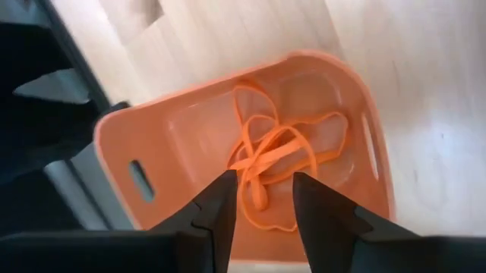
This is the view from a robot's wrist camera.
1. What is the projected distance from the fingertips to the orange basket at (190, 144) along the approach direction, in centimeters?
8.7
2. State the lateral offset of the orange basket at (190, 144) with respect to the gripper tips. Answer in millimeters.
left by 53
